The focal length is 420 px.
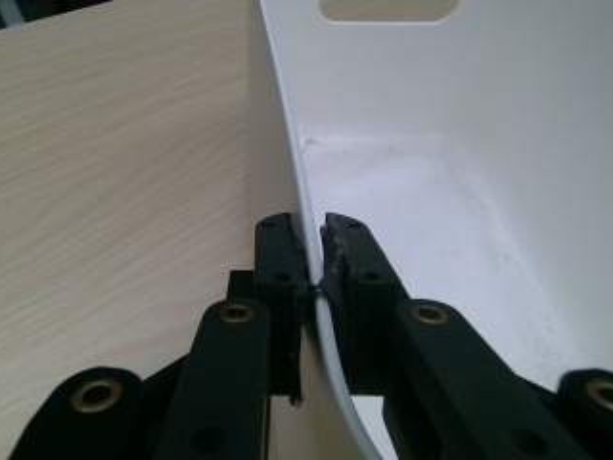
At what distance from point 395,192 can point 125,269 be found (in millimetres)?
188

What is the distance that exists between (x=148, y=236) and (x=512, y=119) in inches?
10.04

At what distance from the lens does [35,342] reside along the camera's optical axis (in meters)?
0.20

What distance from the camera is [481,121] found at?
1.029ft

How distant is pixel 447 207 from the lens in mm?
303

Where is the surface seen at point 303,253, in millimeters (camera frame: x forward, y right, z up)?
(96, -1, -5)

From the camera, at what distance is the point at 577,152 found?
262 millimetres

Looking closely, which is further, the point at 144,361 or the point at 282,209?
the point at 144,361

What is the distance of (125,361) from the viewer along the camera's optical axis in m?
0.20

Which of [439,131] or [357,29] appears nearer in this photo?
[357,29]

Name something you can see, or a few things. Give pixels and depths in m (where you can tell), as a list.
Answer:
- handle cut-out (389, 8)
- white floor (443, 209): 0.301 m

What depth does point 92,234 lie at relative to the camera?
0.24 meters

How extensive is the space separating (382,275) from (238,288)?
0.100 feet

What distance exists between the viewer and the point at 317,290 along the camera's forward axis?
8.6 cm

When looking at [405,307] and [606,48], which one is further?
[606,48]

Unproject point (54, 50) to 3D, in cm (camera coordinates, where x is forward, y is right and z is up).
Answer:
(35.5, -22.6, 16.1)

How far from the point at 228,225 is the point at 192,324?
7.0 cm

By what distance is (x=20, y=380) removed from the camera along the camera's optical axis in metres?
0.19
